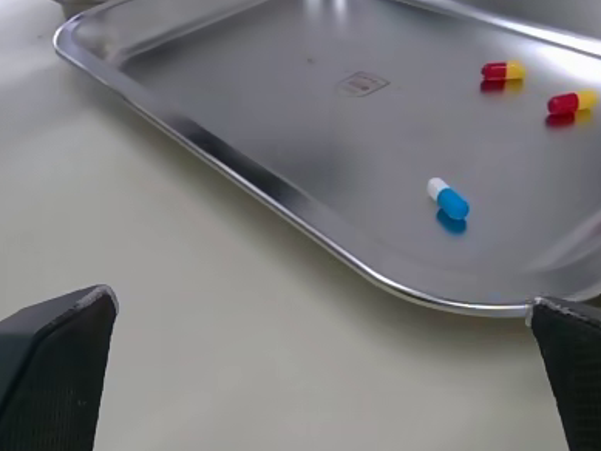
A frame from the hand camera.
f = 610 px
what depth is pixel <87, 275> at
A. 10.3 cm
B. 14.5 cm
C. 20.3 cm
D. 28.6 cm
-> C
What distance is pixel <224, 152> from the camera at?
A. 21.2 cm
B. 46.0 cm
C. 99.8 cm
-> A
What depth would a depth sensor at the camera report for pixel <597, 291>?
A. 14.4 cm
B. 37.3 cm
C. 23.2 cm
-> A
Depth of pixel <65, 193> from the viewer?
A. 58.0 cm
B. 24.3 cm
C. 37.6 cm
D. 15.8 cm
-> B
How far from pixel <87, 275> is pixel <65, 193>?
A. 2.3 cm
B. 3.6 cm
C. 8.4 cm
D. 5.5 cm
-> D
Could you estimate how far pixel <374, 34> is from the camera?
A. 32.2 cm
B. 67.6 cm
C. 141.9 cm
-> A
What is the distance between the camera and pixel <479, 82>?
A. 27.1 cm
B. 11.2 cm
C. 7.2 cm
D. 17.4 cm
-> A
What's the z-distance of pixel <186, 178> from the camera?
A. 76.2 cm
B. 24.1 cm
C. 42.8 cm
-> B
